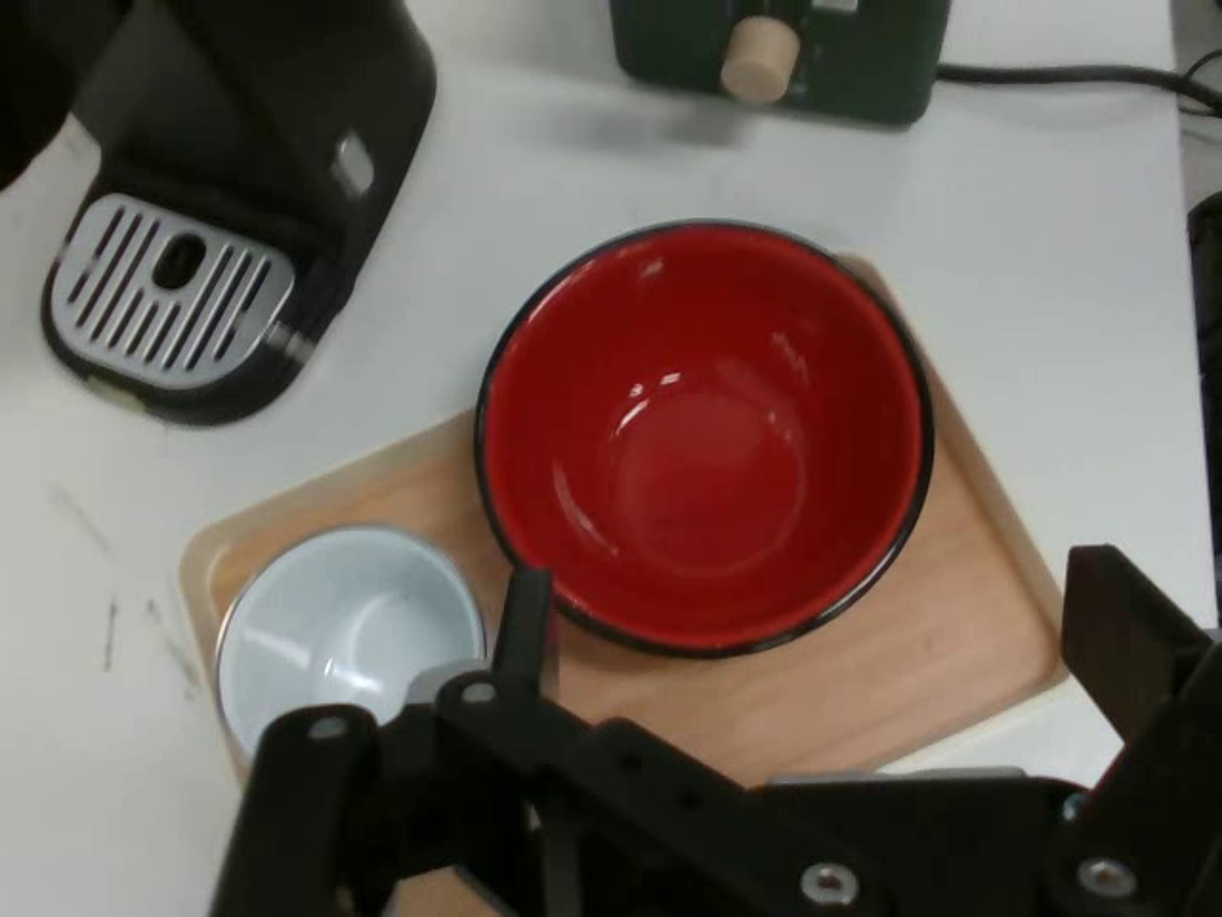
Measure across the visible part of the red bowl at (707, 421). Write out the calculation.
Actual span ≈ 15.1 cm
Opposite edges: (546, 284), (863, 591)
Apparent span = sqrt((863 - 546)^2 + (591 - 284)^2) = 441 px
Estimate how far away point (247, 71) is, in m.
0.385
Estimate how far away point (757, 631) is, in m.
0.376
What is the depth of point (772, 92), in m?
0.453
